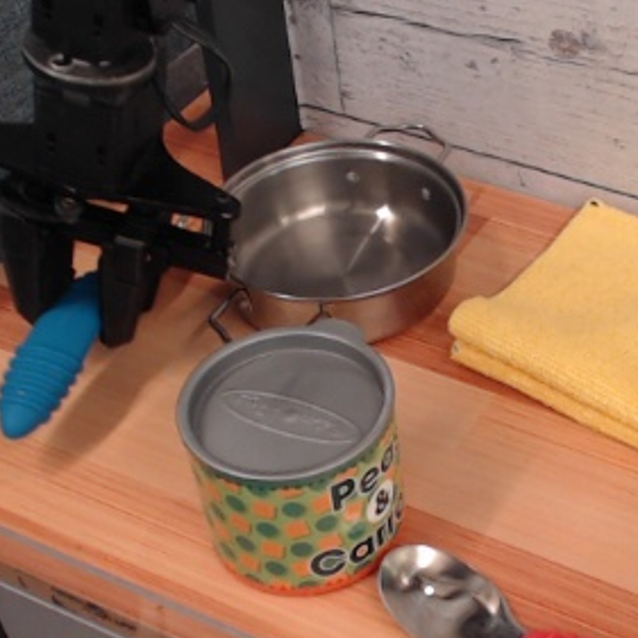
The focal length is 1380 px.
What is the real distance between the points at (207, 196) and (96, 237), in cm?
4.3
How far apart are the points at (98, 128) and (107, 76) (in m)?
0.021
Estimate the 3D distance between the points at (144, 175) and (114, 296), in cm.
4.4
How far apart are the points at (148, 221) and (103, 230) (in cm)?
1.8
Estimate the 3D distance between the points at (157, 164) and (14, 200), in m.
0.049
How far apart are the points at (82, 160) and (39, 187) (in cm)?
3.3
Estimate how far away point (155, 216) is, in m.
0.469
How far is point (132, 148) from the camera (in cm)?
45.7
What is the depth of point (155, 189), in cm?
46.2
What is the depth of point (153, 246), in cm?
46.5
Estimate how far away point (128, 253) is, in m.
0.466
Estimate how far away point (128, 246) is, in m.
0.464
